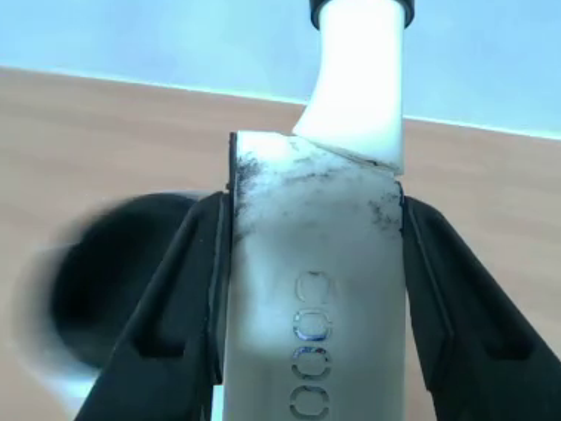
The image puts the spot at pixel column 437, row 12 at a depth of 59 cm.
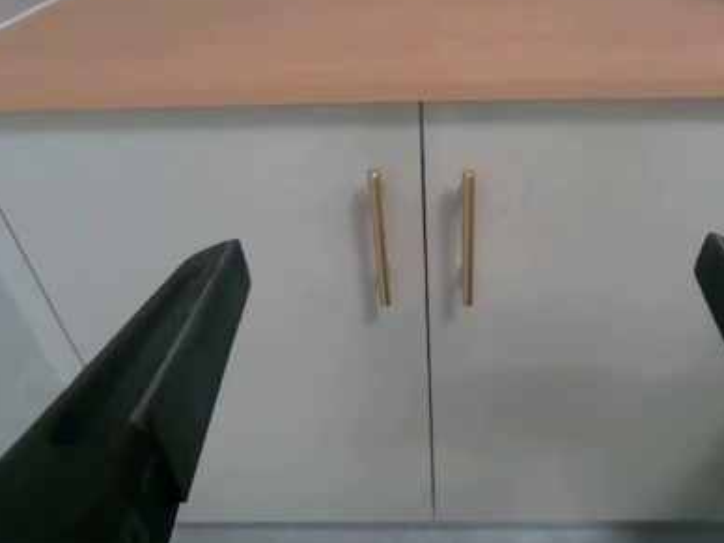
The image puts the spot at pixel column 614, row 398 at a depth of 71 cm.
